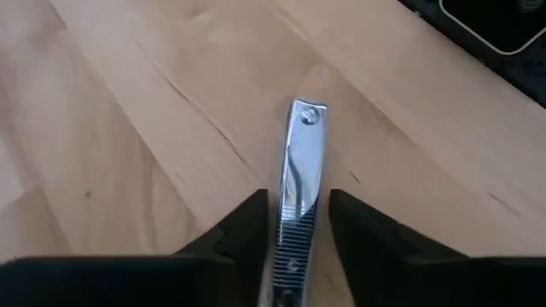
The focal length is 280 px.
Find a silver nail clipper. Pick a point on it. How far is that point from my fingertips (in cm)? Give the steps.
Where the fingertips would meet: pixel (300, 204), depth ~ 11.0 cm
Silver nail clipper: pixel (308, 116), depth ~ 10.2 cm
Forward = object depth - fingertip depth = 10.2 - 11.0 = -0.8 cm
Right of the fingertips ~ 0.2 cm
Down from the fingertips ~ -3.4 cm
Total distance = sqrt(forward**2 + right**2 + down**2) = sqrt((-0.8)**2 + 0.2**2 + (-3.4)**2) = 3.5 cm
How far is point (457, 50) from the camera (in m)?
0.120
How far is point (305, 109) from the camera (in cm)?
10.4
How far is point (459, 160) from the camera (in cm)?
10.5
